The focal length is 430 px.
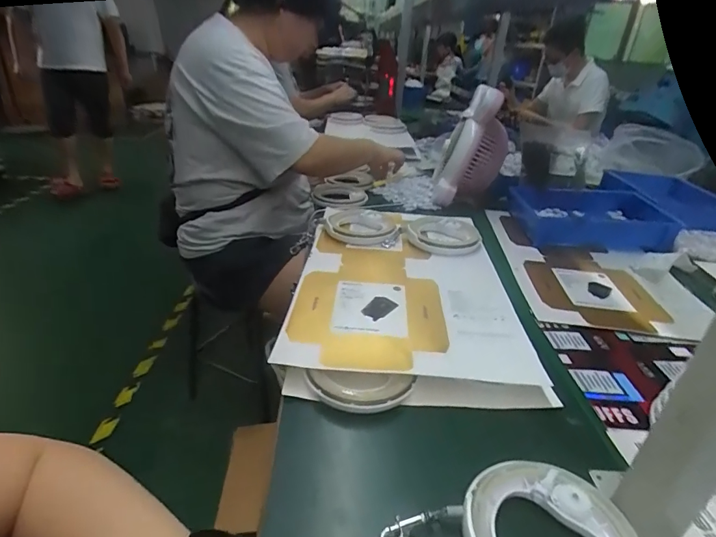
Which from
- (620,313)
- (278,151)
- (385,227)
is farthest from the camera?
(278,151)

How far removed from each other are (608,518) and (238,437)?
89.0 cm

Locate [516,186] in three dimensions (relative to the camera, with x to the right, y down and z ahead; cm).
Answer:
(40.1, -20.9, 108.4)

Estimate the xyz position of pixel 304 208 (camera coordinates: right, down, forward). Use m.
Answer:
(-0.147, -0.165, 1.173)

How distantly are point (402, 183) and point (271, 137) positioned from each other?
0.415 metres

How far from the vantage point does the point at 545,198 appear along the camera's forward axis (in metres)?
1.015

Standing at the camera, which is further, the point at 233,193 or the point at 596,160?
the point at 596,160

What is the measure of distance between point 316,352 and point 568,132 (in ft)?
3.000

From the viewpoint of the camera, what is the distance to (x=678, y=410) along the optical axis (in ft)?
0.962

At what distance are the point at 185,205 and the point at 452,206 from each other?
68.8 centimetres

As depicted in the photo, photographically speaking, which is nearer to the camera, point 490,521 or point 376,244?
point 490,521

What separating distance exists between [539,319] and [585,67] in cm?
189.3

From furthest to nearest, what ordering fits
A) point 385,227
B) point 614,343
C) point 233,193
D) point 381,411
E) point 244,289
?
point 244,289, point 233,193, point 385,227, point 614,343, point 381,411

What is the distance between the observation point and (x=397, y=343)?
0.536 m

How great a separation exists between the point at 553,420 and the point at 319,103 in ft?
5.517

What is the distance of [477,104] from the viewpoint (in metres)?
0.960

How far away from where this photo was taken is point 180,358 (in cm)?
156.7

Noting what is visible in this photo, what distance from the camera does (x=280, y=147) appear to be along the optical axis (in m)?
0.906

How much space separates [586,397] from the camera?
497 mm

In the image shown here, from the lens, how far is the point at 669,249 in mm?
843

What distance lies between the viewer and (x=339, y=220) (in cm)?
82.3

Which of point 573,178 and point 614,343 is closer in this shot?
point 614,343

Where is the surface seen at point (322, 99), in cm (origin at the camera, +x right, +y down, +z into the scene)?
(-15.1, -72.3, 182.1)
